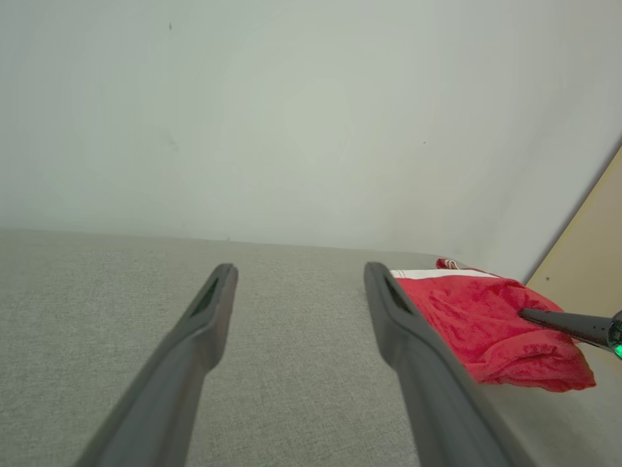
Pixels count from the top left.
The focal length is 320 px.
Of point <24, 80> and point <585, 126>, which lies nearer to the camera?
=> Point <24, 80>.
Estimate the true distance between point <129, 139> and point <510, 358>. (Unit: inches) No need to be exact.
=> 22 inches.
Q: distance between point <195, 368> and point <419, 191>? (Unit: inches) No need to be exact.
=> 32 inches.
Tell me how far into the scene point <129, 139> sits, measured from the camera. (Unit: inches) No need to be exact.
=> 19 inches.
